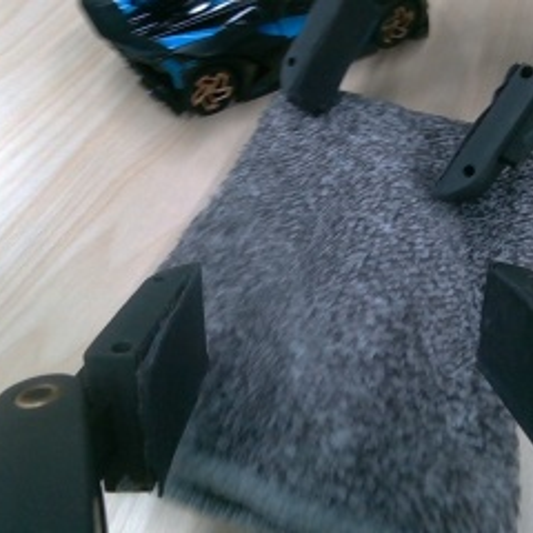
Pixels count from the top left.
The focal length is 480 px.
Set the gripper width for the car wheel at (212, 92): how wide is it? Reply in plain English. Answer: The span of the car wheel at (212, 92) from edge to edge is 0.8 inches.
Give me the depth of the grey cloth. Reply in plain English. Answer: The grey cloth sits 3.5 inches from the camera.
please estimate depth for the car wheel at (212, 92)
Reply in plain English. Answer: The car wheel at (212, 92) lies at roughly 7.3 inches from the camera.
